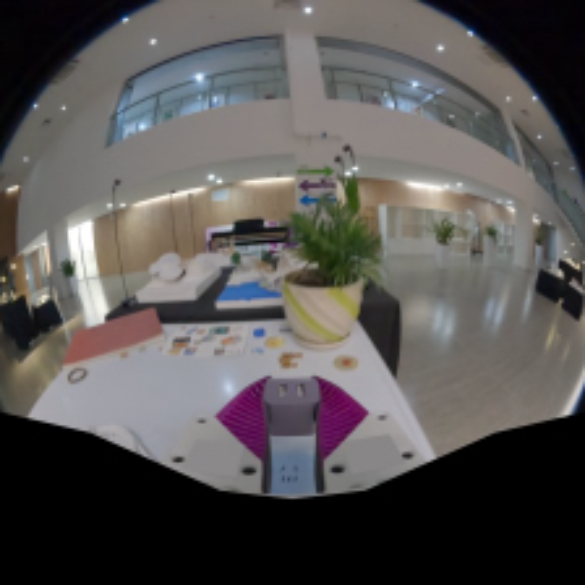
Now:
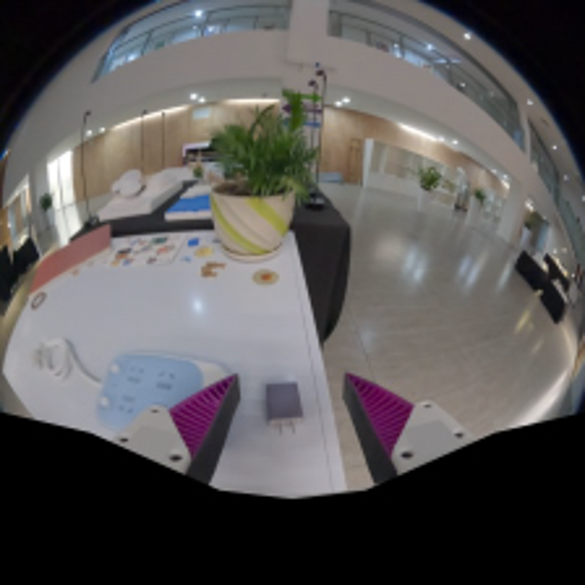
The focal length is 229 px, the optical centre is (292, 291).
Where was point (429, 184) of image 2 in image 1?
[445, 237]
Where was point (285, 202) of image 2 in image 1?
[358, 289]
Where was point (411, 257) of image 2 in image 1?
[440, 314]
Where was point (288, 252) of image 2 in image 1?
[358, 335]
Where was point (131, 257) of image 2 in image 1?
[193, 346]
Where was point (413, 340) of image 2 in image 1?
[459, 394]
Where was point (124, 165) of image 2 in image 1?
[148, 246]
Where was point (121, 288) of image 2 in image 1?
[191, 380]
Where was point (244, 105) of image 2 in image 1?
[260, 186]
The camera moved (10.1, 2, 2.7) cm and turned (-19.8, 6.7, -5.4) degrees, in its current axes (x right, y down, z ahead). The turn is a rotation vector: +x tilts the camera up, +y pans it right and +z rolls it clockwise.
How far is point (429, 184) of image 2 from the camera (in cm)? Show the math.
Same point in image 1: (445, 237)
Lens distortion: too large to triangulate
Estimated depth: about 371.9 cm
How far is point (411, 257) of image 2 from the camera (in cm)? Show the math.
Same point in image 1: (440, 314)
Lens distortion: too large to triangulate
Estimated depth: about 242.3 cm
